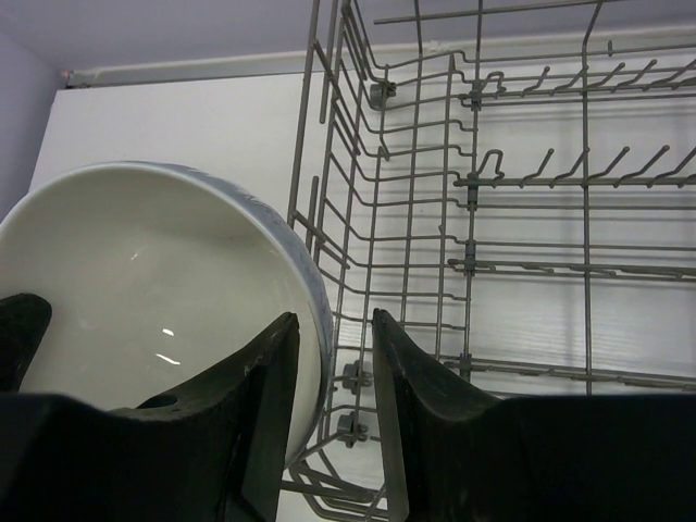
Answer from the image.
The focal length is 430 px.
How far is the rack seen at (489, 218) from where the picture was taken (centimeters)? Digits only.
45.6

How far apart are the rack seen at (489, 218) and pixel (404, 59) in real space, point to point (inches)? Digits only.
9.4

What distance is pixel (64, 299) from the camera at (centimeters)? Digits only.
16.0

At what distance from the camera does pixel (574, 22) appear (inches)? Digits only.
18.6

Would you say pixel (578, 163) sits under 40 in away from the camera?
yes

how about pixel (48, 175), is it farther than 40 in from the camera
no

